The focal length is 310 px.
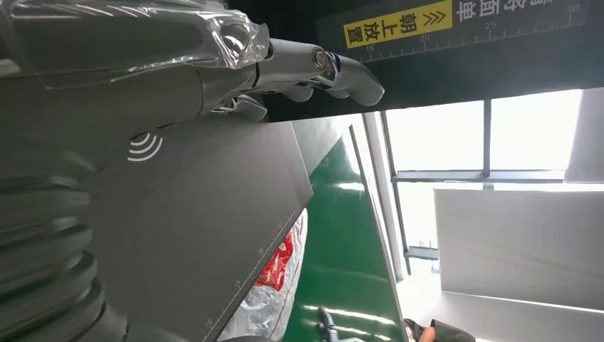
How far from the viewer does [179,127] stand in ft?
0.827

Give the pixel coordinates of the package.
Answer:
[273,285]

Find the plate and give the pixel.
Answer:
[192,235]
